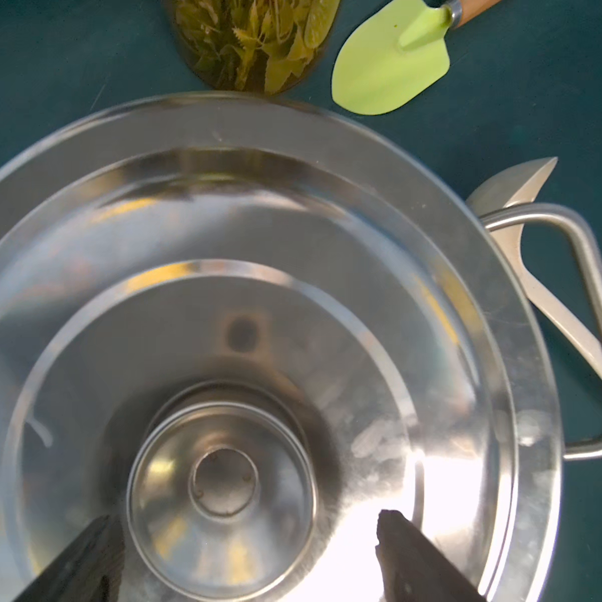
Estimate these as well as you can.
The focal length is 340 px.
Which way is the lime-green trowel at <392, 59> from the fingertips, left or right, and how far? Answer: Close to 120 millimeters right.
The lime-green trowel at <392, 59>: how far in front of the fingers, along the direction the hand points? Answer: 288 millimeters more.
